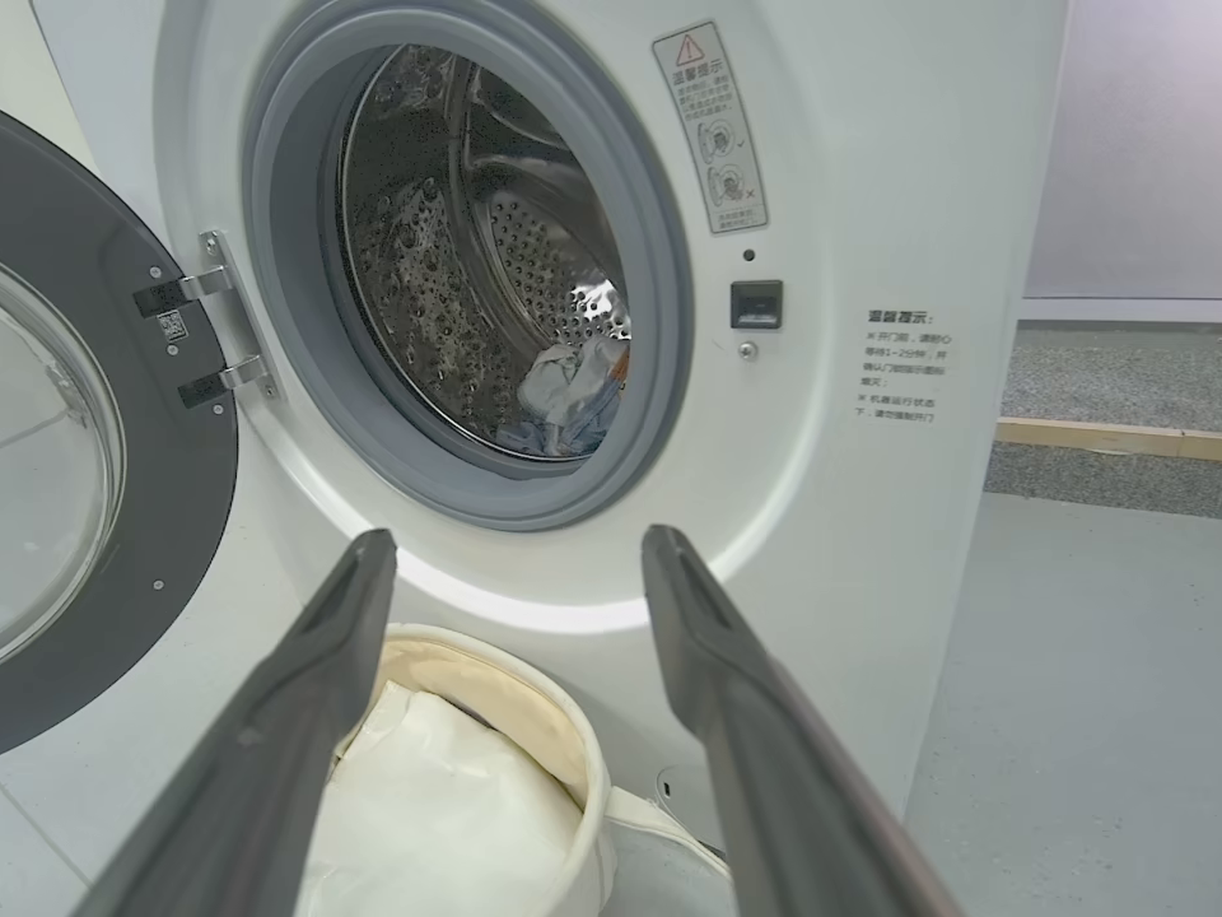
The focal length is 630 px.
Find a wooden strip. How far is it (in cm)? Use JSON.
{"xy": [1108, 437], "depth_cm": 68.1}
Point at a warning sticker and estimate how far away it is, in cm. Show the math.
Location: (909, 354)
Edges: (896, 421), (915, 310)
Apparent size = √((915 - 896)² + (421 - 310)²) = 113 px
True size ≈ 4.3 cm
Distance = focal length · true size / apparent size = 630 · 4.3 / 113 = 24.0 cm
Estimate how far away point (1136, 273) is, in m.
0.818
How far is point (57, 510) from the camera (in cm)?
40.2
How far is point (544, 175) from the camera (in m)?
0.612
